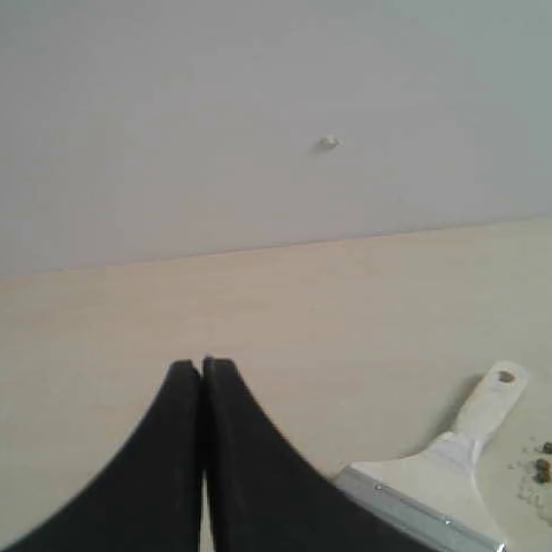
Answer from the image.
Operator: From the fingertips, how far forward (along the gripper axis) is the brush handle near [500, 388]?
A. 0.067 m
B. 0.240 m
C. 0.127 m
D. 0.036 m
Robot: B. 0.240 m
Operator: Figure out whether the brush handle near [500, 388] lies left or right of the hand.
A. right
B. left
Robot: A. right
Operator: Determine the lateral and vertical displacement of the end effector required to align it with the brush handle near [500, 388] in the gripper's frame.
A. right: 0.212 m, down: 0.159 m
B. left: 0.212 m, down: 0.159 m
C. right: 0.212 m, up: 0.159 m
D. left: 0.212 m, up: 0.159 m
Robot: A. right: 0.212 m, down: 0.159 m
